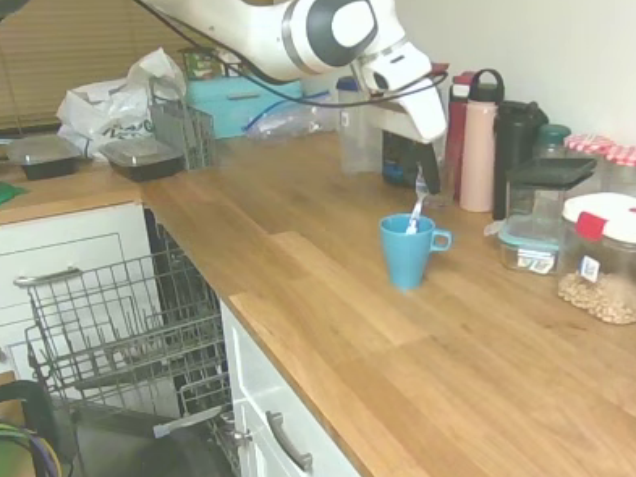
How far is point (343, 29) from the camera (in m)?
0.759
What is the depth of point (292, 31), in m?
0.766
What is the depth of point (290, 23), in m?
0.766
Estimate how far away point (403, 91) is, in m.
0.818
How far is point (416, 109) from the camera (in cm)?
81.9
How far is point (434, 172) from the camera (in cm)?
92.3
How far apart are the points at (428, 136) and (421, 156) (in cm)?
6.5
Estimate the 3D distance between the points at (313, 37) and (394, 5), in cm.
14.4
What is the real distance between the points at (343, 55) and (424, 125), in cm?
13.7
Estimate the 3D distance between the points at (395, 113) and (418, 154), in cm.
6.5
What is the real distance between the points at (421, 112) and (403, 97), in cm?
3.0
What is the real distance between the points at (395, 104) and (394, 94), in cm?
4.6
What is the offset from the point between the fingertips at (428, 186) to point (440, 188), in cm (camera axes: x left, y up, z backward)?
-1.5, -0.9, 3.3
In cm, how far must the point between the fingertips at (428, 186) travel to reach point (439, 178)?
4.4
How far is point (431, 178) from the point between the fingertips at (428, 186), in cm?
4.9
